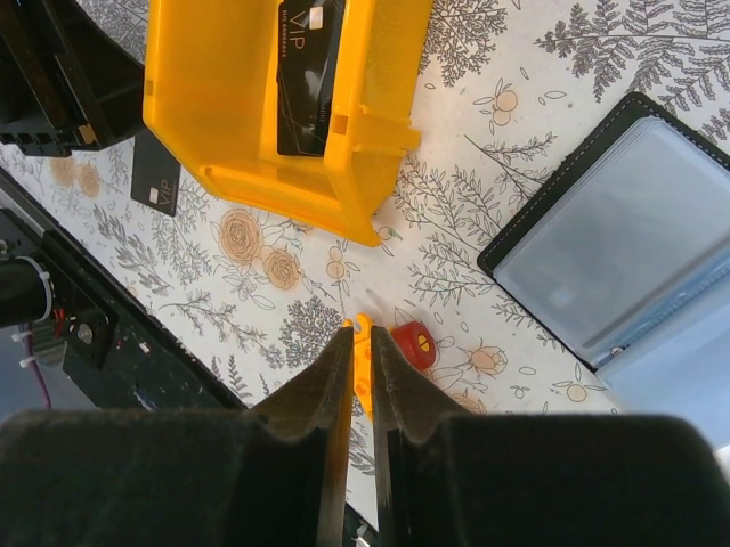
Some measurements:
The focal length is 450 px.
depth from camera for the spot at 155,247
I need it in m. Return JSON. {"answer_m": 0.358}
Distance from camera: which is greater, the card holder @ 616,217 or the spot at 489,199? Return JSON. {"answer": "spot at 489,199"}
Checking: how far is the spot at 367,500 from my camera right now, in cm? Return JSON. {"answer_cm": 30.3}
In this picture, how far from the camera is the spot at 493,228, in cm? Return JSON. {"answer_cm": 23.1}
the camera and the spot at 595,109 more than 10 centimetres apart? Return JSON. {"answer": true}
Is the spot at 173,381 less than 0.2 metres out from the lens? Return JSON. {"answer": false}
